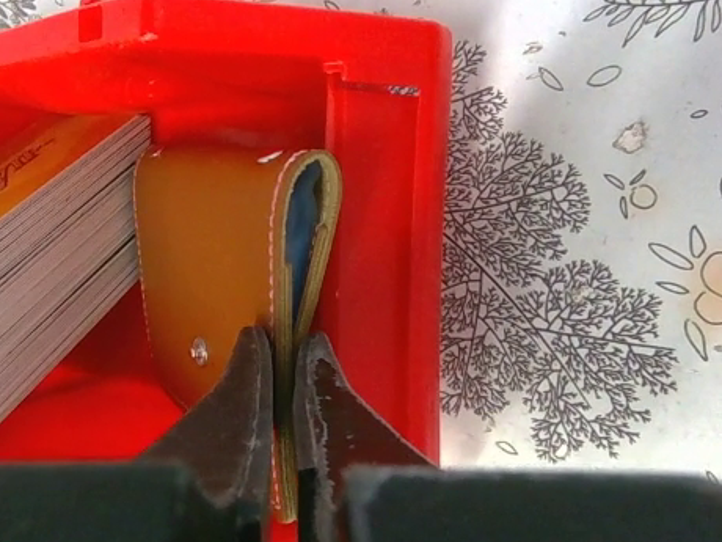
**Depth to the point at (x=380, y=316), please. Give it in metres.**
0.149 m

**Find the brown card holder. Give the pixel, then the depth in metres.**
(x=217, y=252), 0.163 m

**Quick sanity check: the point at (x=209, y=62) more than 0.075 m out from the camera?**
yes

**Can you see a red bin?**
yes

